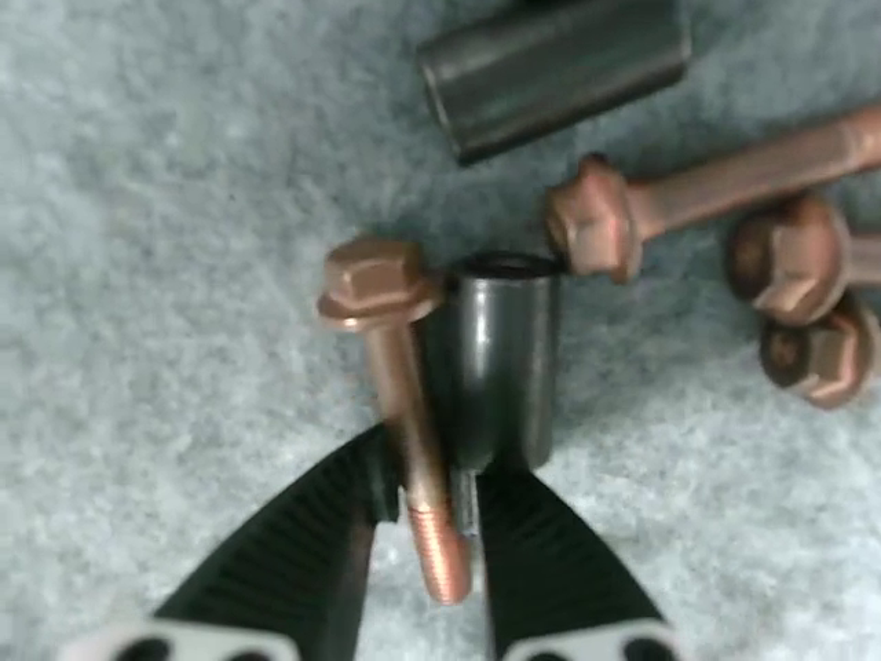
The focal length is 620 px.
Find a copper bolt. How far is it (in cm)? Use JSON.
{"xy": [600, 216], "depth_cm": 8.7}
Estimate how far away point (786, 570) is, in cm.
11.9
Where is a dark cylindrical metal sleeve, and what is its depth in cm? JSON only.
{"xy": [505, 299], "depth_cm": 9.1}
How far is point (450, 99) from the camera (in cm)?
8.1
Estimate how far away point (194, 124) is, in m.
0.089
